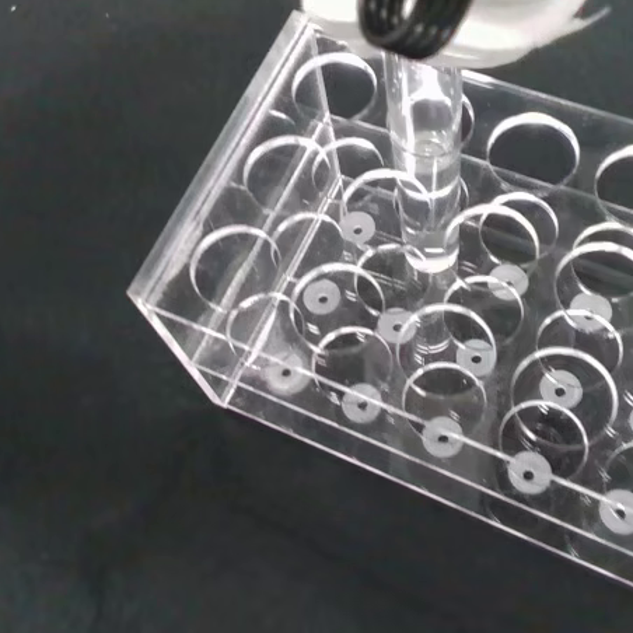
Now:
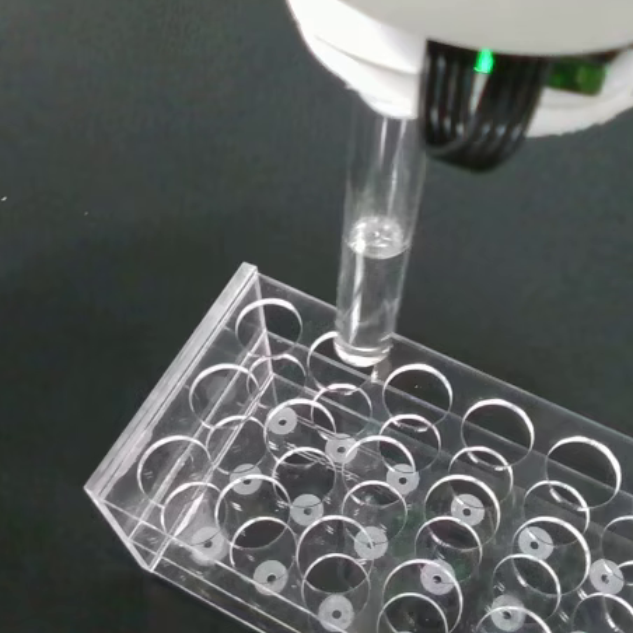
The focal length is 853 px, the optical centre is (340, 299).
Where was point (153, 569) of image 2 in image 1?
[226, 403]
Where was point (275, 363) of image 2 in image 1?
[342, 156]
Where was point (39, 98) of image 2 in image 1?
out of view
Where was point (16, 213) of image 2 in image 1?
[25, 21]
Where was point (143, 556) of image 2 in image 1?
[213, 387]
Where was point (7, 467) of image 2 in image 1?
[49, 303]
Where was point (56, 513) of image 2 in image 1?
[110, 349]
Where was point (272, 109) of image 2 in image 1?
out of view
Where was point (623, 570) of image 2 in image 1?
out of view
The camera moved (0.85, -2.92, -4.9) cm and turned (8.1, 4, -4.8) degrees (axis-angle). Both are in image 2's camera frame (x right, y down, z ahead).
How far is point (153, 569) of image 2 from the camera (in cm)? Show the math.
Match in image 1: (226, 403)
Lens distortion: small
Without the rotation = (226, 403) rotated by (-8.1, -4, 4.8) degrees = (147, 517)
Parallax in y = 517 − 569 = -52 px
Pixels from centre = 517 − 299 = 218 px
Depth = (focal length × move down − pixels from centre × move ahead) / parallax = (853 × (-2.92) − 218 × (-4.9)) / (-52) = (-2490.76 − (-1068.2)) / (-52) = -1422.56 / (-52) = 27.4 cm
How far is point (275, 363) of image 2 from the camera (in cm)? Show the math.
Match in image 1: (342, 156)
Lens distortion: small
Without the rotation = (342, 156) rotated by (-8.1, -4, 4.8) degrees = (290, 276)
Parallax in y = 276 − 363 = -87 px
Pixels from centre = 276 − 299 = -23 px
Depth = (focal length × move down − pixels from centre × move ahead) / parallax = (853 × (-2.92) − (-23) × (-4.9)) / (-87) = (-2490.76 − 112.7) / (-87) = -2603.46 / (-87) = 29.9 cm
